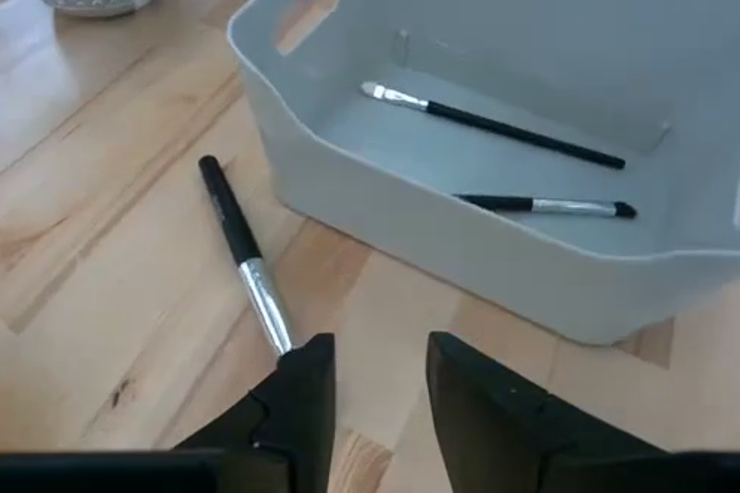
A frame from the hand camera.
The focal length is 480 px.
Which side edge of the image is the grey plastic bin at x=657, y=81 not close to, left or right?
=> left
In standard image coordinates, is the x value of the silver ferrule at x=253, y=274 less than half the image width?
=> yes
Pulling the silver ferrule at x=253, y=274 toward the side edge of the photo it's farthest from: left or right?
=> right
